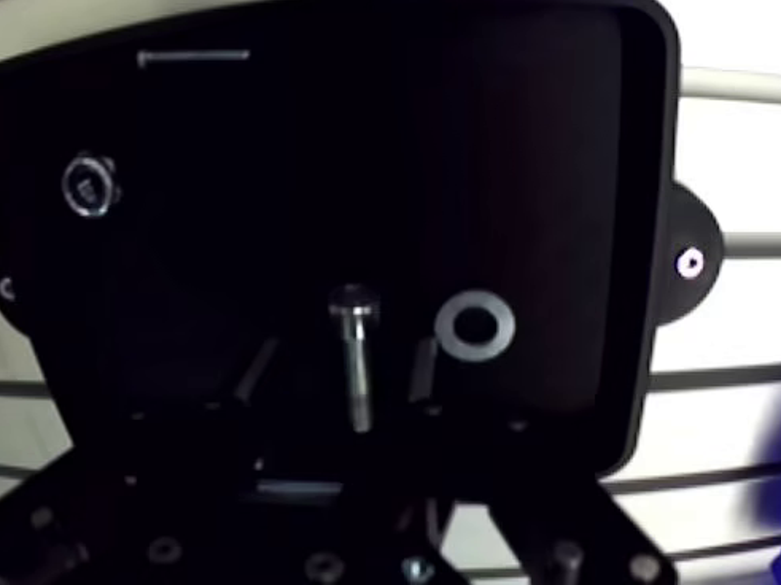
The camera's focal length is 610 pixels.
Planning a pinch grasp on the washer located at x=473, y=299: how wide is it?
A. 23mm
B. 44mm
A.
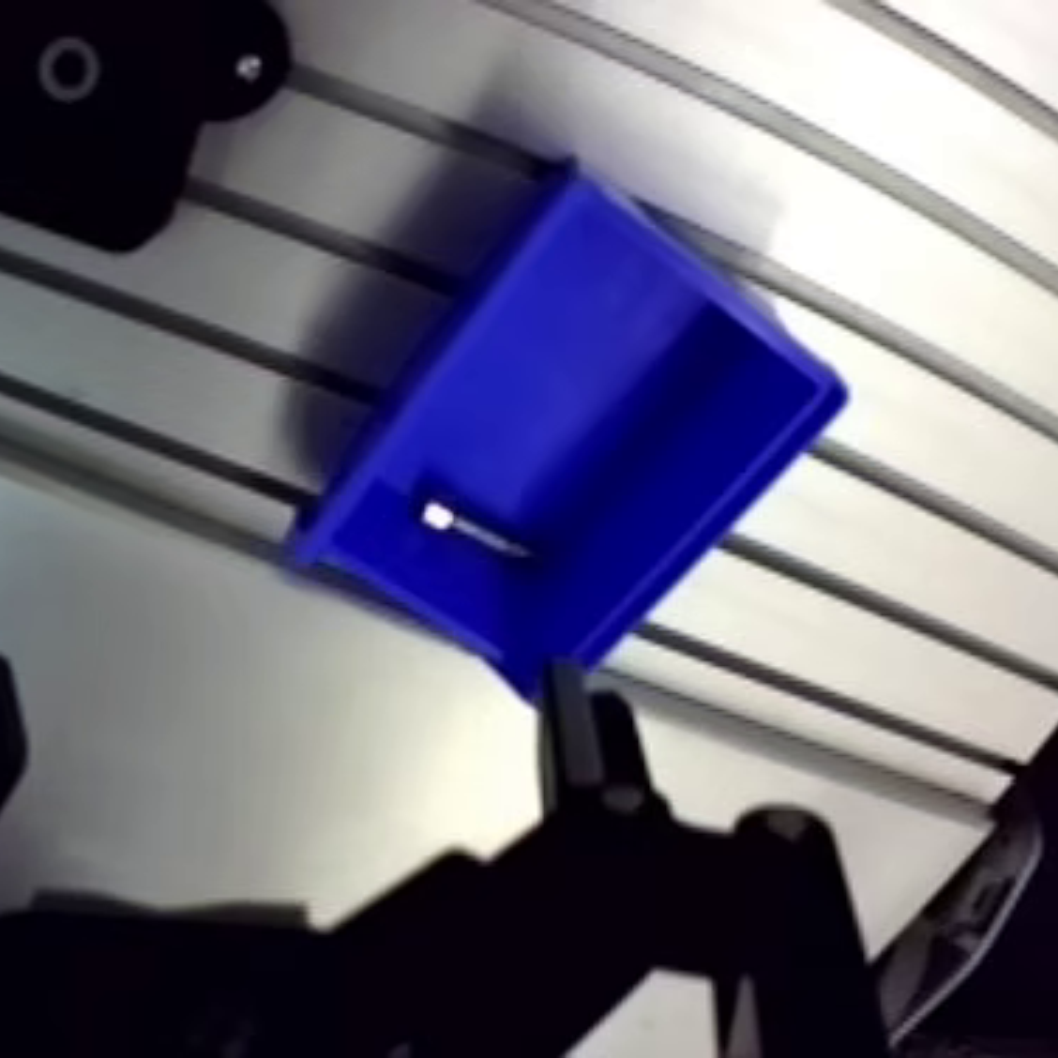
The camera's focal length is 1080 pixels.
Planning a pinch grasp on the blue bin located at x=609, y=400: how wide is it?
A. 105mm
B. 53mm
A.
